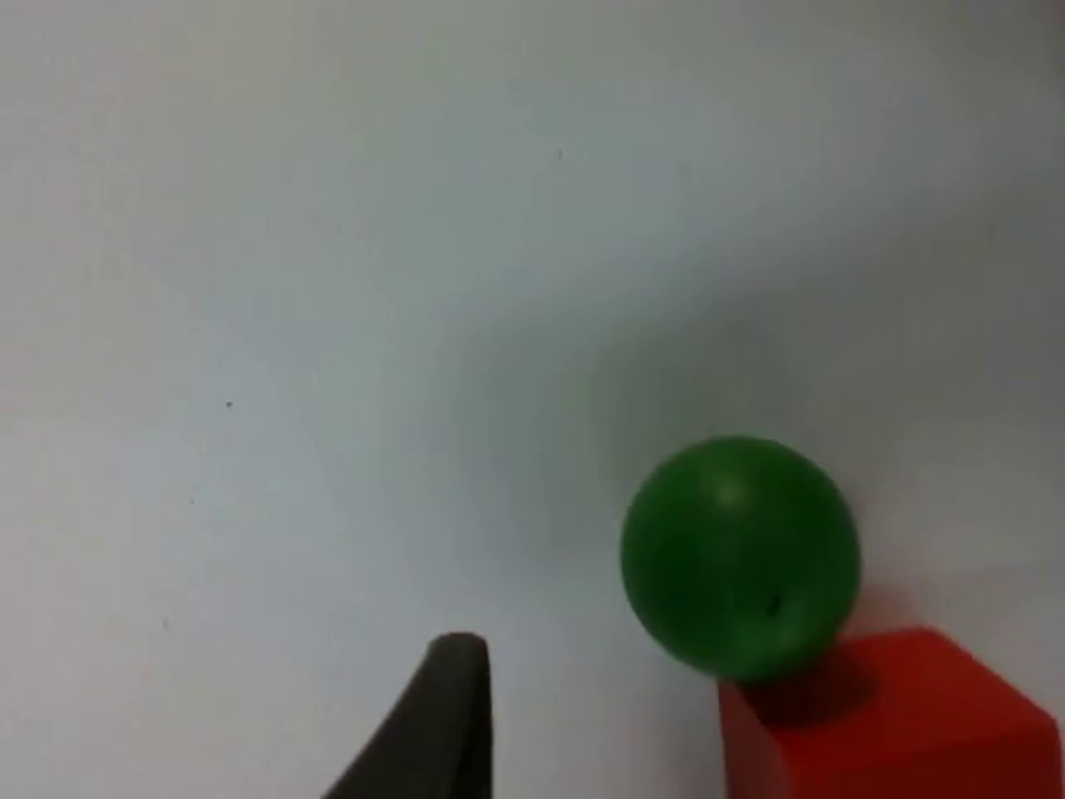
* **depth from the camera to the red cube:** 7.2 inches
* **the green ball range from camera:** 7.0 inches
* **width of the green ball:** 1.7 inches
